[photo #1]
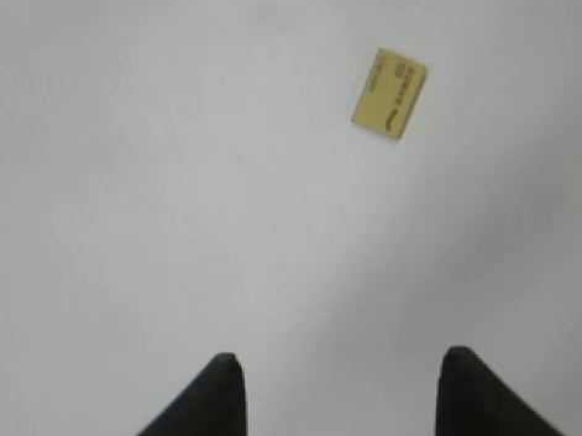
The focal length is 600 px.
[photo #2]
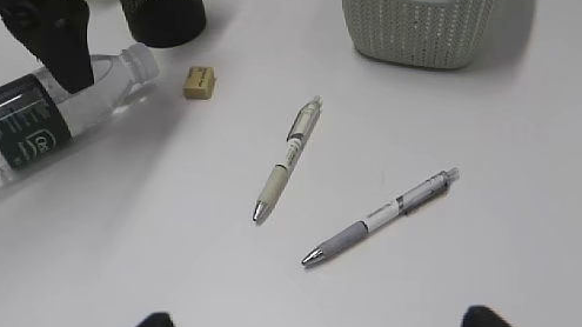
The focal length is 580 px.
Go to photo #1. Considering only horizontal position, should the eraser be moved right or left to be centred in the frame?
left

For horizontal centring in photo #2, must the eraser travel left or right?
right

